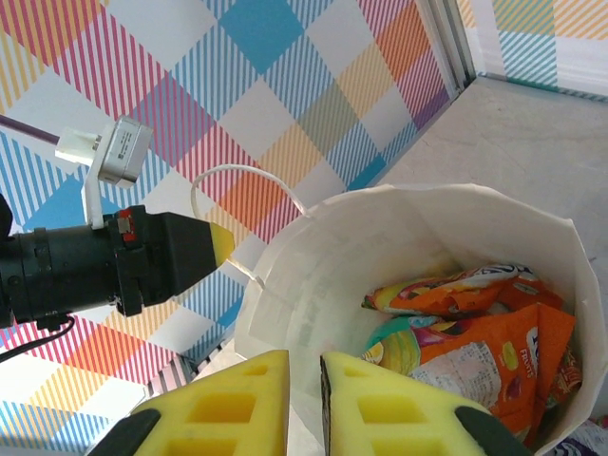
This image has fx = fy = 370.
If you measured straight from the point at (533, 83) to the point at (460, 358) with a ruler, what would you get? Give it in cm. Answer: I'd say 52.8cm.
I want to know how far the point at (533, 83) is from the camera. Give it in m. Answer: 0.575m.
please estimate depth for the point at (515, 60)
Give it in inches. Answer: Estimated at 22.4in.
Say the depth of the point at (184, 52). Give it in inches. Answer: It's 17.7in away.
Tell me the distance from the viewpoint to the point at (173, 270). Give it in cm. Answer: 25.5cm, roughly.
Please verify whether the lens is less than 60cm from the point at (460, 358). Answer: yes
